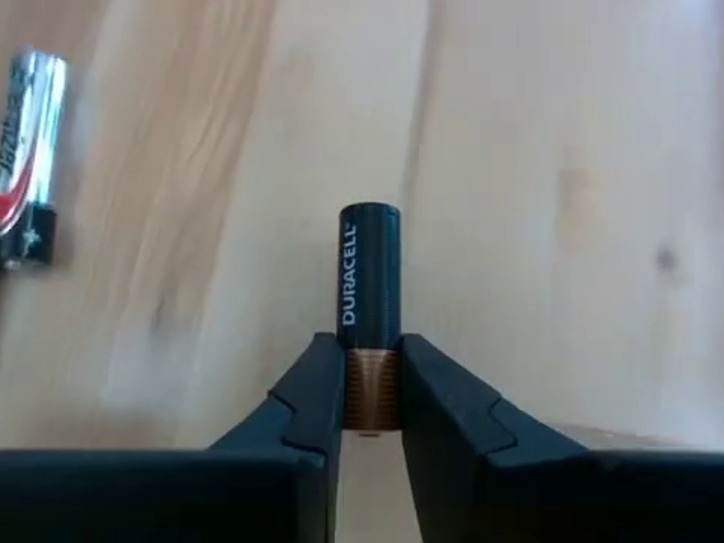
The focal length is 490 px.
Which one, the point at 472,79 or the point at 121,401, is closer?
the point at 121,401

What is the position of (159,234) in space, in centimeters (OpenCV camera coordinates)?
(-5.0, -0.9, 11.6)

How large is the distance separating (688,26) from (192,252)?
6.67 inches

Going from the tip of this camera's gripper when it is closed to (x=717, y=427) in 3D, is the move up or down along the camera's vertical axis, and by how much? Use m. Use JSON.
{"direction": "down", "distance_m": 0.021}

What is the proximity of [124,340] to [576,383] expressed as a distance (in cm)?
11.3

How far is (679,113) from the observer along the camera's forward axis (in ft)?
0.507

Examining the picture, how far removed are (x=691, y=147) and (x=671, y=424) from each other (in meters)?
0.082

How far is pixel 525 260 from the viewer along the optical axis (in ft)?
0.440

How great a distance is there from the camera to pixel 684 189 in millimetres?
149

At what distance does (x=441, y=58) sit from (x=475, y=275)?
0.064 m

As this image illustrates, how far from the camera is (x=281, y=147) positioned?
12.7 centimetres

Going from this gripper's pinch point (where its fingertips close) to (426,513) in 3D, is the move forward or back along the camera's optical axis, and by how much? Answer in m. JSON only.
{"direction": "back", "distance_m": 0.027}

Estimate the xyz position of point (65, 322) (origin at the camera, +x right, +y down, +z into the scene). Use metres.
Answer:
(-0.069, 0.012, 0.108)

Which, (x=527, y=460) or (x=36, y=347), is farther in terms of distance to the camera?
(x=36, y=347)

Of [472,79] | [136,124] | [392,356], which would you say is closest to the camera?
[392,356]

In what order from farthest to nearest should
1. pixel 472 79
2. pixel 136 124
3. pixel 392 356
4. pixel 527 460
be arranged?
pixel 472 79, pixel 136 124, pixel 392 356, pixel 527 460

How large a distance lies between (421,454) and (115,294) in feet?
0.256

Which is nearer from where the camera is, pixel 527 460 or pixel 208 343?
pixel 527 460

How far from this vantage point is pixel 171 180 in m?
0.120

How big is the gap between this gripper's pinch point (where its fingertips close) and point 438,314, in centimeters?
2.5

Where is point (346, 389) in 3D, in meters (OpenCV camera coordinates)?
(-0.003, 0.022, 0.092)

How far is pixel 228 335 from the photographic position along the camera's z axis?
115 millimetres

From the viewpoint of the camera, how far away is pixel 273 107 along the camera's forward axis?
5.09 inches

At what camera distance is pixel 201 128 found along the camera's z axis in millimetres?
124

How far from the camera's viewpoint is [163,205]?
11.8 cm

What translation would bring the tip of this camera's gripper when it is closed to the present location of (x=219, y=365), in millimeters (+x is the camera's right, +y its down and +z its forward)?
(-36, 2, 3)
